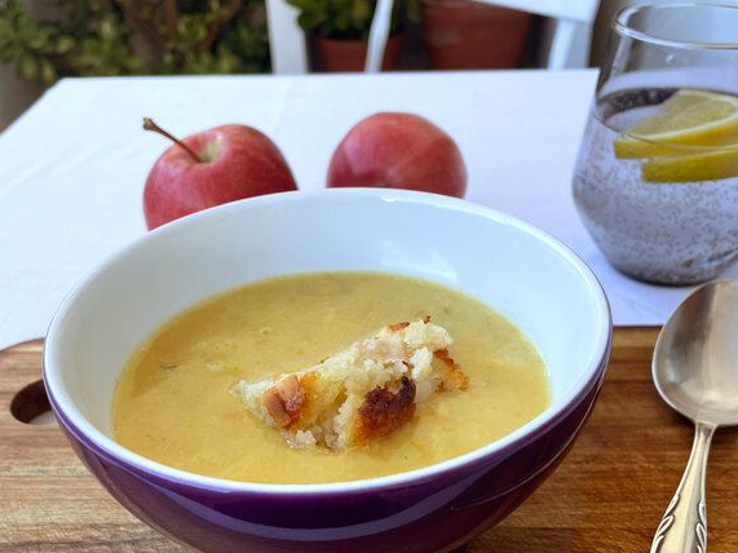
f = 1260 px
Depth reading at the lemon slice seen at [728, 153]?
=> The depth of the lemon slice seen at [728, 153] is 43.2 cm.
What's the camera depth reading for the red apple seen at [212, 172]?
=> Looking through the camera, the red apple seen at [212, 172] is about 48.5 cm away.
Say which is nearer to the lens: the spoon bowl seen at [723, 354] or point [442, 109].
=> Of point [442, 109] and the spoon bowl seen at [723, 354], the one nearer the lens is the spoon bowl seen at [723, 354].
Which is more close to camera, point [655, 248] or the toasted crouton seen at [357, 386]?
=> Looking at point [655, 248] and the toasted crouton seen at [357, 386], the camera sits closer to the toasted crouton seen at [357, 386].
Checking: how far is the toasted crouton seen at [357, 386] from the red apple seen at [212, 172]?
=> A string stretched from the toasted crouton seen at [357, 386] to the red apple seen at [212, 172] would measure 17.6 cm.
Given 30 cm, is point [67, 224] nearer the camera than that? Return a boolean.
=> False
